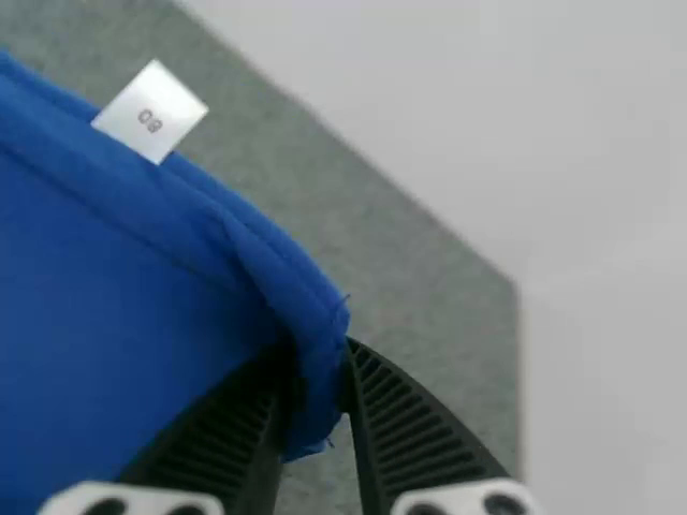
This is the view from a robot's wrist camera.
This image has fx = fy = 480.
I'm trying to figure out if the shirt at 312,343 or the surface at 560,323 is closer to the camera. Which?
shirt at 312,343

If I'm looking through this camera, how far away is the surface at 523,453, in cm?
56.8

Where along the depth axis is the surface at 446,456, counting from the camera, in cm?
8.5

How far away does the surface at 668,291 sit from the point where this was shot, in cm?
53.2

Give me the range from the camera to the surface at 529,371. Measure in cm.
62.6

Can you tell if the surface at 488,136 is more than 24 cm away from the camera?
yes

